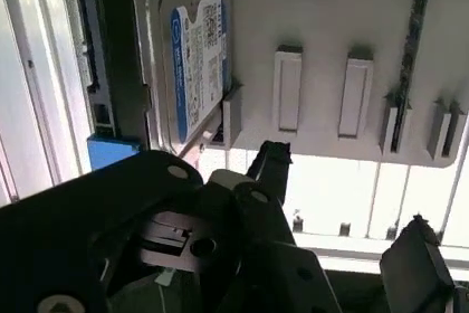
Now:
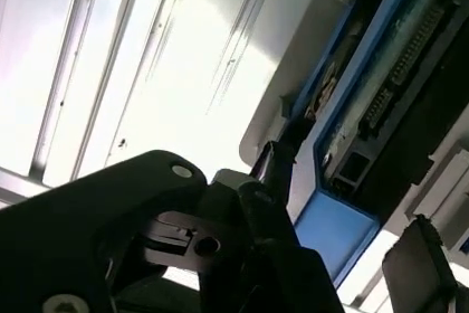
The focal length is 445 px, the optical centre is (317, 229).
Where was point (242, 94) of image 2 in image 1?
hidden
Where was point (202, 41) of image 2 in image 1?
hidden
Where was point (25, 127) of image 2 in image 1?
[42, 177]
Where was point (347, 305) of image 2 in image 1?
[338, 236]
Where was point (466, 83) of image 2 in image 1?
[125, 26]
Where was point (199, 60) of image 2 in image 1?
hidden
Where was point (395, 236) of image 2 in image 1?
[345, 160]
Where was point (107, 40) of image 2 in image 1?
[58, 93]
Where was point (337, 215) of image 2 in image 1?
[109, 153]
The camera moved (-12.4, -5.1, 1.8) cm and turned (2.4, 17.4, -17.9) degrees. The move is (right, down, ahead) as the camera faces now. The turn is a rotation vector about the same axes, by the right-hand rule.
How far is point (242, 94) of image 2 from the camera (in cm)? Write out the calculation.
In image 1: hidden, so can't triangulate
Depth by eye: about 26.5 cm
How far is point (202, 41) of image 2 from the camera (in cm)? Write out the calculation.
In image 1: hidden, so can't triangulate
Depth by eye: about 24.9 cm
